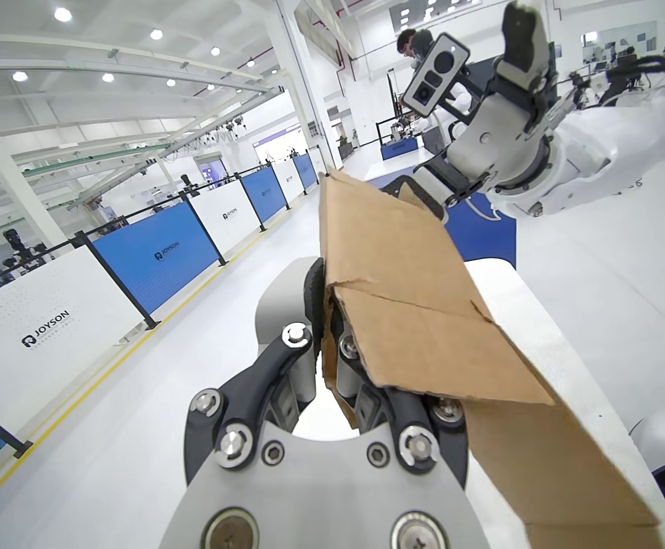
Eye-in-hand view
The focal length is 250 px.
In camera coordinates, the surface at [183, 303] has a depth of 301.5cm.
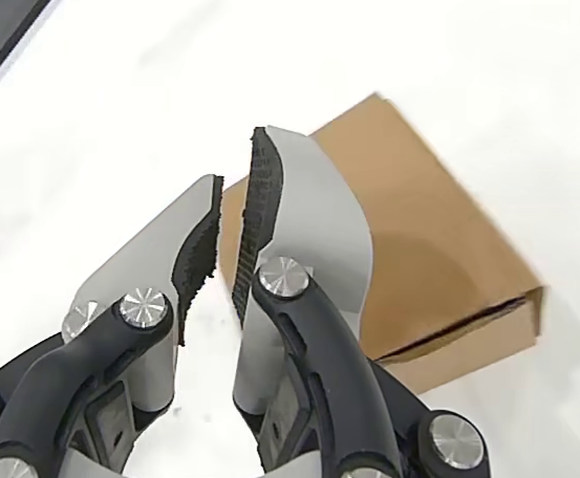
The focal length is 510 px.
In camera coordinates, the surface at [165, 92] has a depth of 34.3cm.
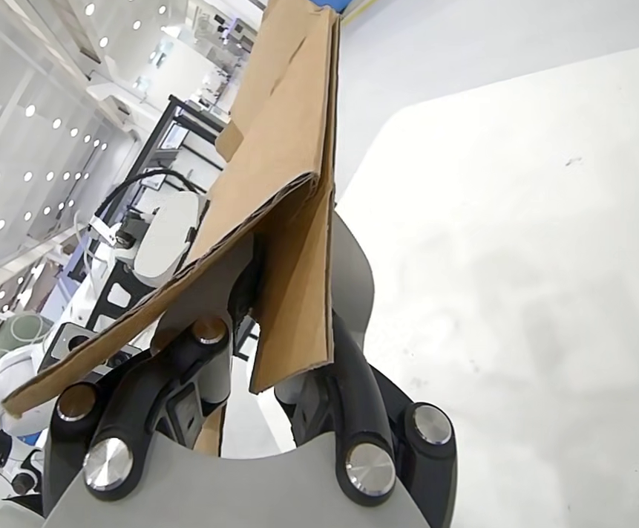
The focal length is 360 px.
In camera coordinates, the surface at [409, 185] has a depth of 57.4cm.
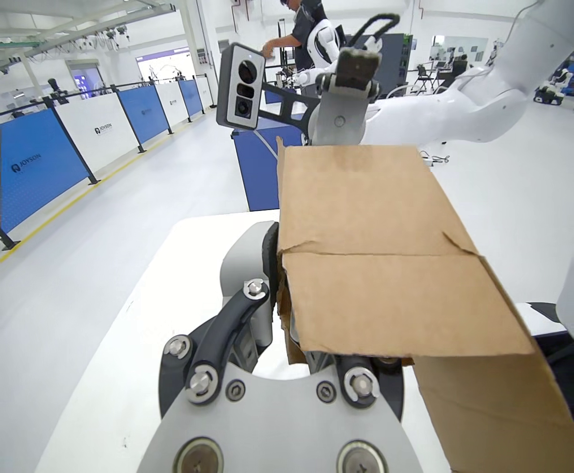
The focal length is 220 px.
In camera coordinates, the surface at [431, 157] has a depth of 241.3cm.
